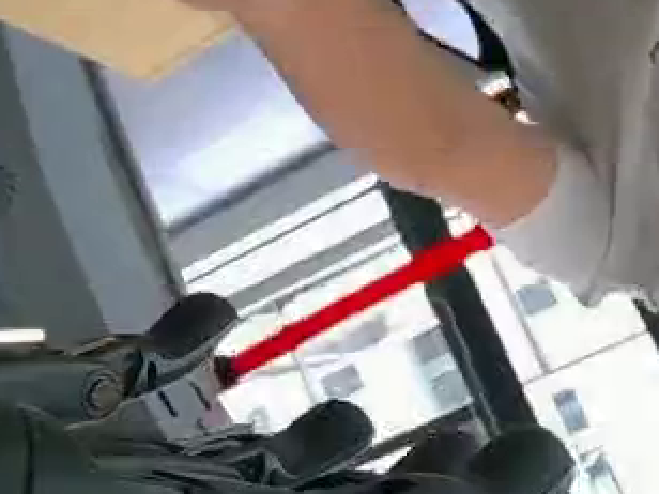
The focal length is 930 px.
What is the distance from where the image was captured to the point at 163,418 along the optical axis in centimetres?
130.9

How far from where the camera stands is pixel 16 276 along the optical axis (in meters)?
1.40

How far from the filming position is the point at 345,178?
3615 mm

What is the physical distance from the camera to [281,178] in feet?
12.20

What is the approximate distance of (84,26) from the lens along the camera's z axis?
63.6 cm

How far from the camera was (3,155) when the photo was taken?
4.681 feet

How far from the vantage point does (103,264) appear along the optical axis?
1.41 m
